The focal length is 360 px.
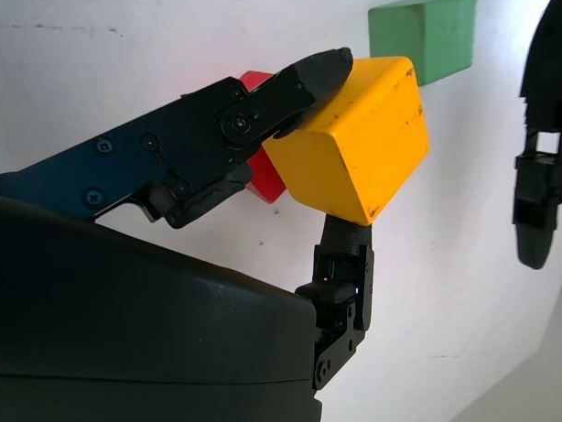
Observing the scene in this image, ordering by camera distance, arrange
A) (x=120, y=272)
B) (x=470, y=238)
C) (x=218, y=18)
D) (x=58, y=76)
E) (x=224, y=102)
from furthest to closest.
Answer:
(x=470, y=238)
(x=218, y=18)
(x=58, y=76)
(x=224, y=102)
(x=120, y=272)

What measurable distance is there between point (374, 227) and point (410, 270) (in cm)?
9.1

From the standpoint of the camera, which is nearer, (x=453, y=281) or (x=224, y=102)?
(x=224, y=102)

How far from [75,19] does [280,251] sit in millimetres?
183

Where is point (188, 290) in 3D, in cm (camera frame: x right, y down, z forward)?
(-1.7, 1.4, 6.4)

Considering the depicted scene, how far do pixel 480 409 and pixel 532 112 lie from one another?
68.9 cm

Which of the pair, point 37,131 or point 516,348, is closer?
point 37,131

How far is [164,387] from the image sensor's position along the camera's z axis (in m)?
0.061

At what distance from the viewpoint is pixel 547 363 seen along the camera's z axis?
0.796 m

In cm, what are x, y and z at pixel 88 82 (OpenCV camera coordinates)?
(-9.1, -6.0, 16.9)

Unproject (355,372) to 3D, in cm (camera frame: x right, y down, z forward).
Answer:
(8.3, 17.8, 39.5)

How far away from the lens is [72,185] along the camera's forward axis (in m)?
0.067

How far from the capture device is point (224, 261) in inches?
9.67

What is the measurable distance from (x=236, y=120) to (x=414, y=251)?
321 mm

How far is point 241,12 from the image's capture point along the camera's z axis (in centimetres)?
19.3

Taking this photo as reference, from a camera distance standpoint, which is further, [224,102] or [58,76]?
[58,76]

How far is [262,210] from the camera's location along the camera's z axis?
0.812 ft

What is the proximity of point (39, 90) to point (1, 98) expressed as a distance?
0.015 meters

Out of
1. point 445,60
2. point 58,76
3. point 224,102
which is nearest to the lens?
point 224,102

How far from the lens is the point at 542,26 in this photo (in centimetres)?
17.4

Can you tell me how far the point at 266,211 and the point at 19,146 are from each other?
5.58 inches

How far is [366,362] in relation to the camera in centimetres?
39.7

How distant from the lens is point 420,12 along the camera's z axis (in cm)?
20.5
